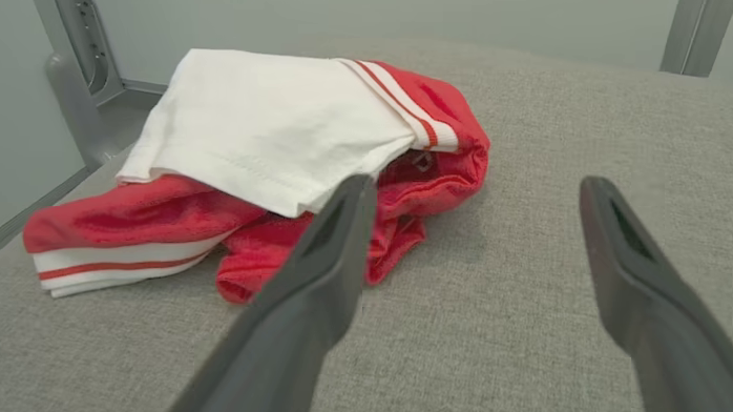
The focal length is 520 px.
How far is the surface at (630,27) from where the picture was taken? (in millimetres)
approx. 645 millimetres
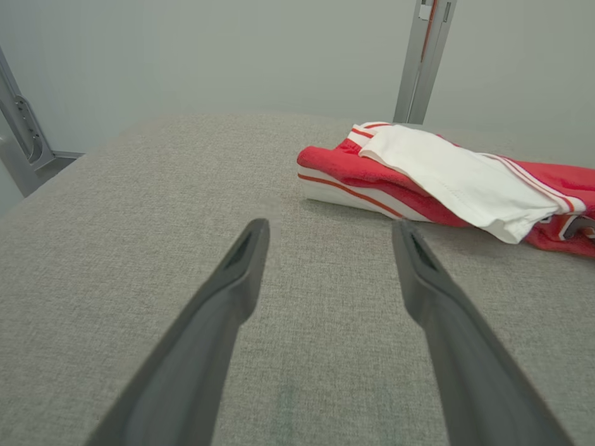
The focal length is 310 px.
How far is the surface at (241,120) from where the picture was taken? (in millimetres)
approx. 408 millimetres
